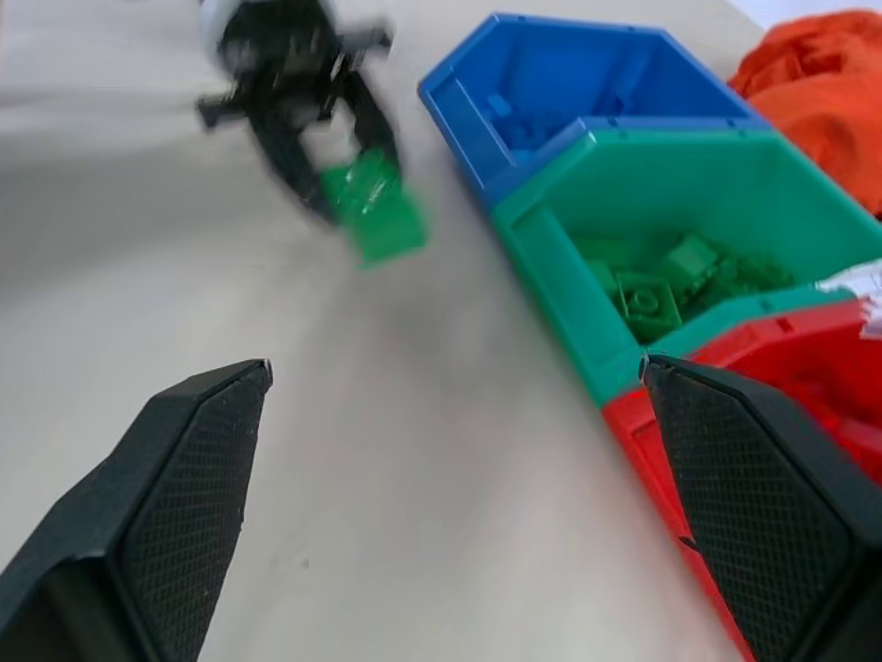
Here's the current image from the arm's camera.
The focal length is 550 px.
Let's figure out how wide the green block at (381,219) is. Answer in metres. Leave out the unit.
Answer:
0.035
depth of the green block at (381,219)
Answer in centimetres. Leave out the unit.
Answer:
25.0
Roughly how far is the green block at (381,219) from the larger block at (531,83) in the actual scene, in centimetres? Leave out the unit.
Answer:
18.0
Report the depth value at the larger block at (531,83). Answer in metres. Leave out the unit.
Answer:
0.359
